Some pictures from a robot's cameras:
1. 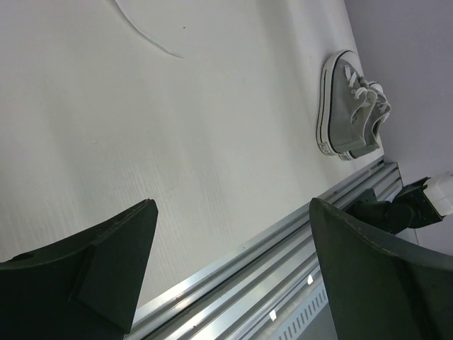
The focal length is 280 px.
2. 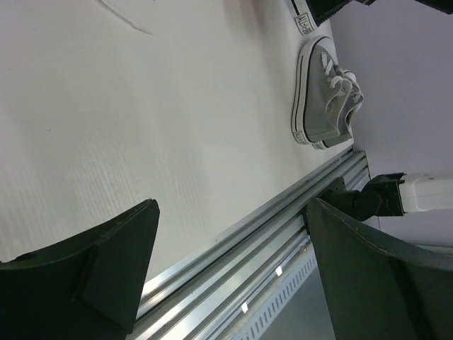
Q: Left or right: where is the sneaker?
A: Right
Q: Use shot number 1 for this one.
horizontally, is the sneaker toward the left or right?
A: Right
